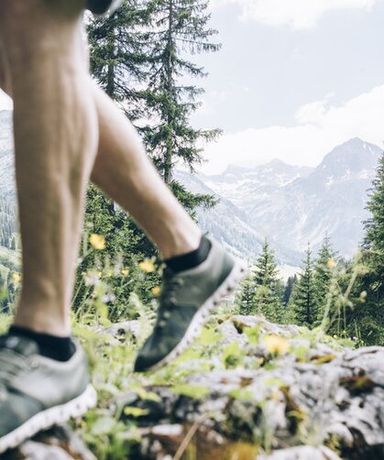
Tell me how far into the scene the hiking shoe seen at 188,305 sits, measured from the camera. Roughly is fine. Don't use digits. one hundred thirty centimetres
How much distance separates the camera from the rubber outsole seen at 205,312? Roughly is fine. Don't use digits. one hundred thirty-two centimetres
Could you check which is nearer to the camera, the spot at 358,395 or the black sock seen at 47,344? the black sock seen at 47,344
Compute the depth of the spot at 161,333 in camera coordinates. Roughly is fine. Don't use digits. one hundred twenty-six centimetres
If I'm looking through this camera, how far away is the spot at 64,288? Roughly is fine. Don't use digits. one hundred fourteen centimetres
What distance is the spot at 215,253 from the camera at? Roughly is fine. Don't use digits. one hundred thirty-five centimetres
